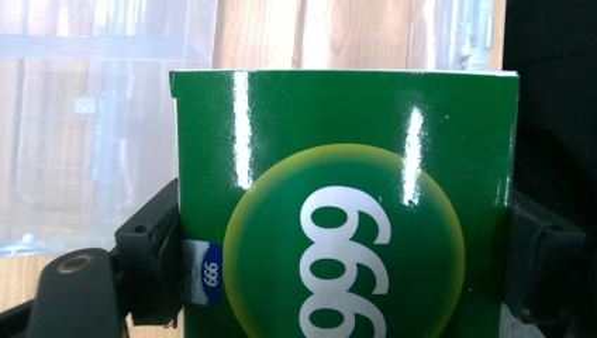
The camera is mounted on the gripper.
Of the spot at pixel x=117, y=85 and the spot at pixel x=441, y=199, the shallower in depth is the spot at pixel x=441, y=199.
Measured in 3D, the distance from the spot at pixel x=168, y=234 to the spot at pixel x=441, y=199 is 0.064 metres.
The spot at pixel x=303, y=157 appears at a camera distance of 0.071 metres.
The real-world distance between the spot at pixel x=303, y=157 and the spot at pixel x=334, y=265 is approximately 0.027 metres.
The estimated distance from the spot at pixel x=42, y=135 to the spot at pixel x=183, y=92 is 0.317 metres.
